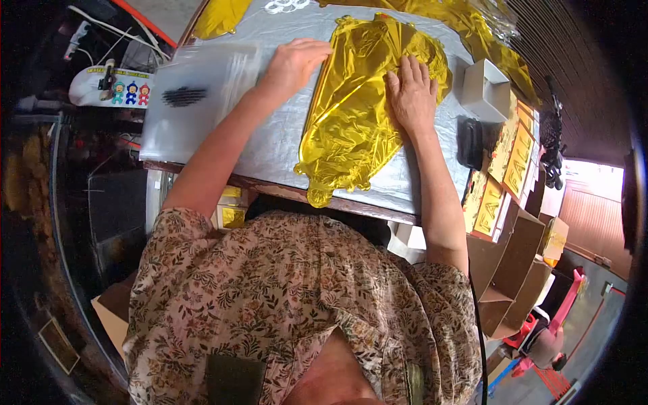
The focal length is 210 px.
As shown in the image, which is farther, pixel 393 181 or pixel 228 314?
pixel 393 181

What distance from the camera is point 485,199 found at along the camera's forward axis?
36.5 centimetres

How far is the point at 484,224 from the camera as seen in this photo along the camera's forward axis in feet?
1.220

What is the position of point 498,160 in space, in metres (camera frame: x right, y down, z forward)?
(0.375, -0.086, 0.308)

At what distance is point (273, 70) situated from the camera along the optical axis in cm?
26.0

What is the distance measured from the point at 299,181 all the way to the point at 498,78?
51.1 centimetres

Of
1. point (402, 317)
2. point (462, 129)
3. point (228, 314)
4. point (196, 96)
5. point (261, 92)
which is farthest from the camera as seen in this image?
point (462, 129)

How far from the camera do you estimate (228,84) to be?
30.8cm

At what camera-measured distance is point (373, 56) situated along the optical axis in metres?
0.324

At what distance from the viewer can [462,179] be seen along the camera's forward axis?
0.370 m

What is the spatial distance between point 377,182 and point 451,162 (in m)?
0.174

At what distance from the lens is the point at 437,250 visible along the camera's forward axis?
31.0 centimetres

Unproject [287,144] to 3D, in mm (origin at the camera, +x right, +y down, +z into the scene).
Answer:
(-55, -99, 351)

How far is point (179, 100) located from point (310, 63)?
10.32 inches

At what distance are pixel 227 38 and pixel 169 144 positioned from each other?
25.6cm

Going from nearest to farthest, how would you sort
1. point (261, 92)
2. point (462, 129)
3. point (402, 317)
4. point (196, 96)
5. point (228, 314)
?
point (228, 314) < point (402, 317) < point (261, 92) < point (196, 96) < point (462, 129)

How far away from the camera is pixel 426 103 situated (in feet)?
1.015

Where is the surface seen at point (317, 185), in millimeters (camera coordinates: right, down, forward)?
(-4, -28, 353)

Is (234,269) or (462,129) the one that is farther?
(462,129)

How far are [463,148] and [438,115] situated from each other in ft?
0.288

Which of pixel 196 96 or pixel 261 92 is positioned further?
pixel 196 96

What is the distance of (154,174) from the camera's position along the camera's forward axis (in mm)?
900

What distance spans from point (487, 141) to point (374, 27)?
1.153 feet
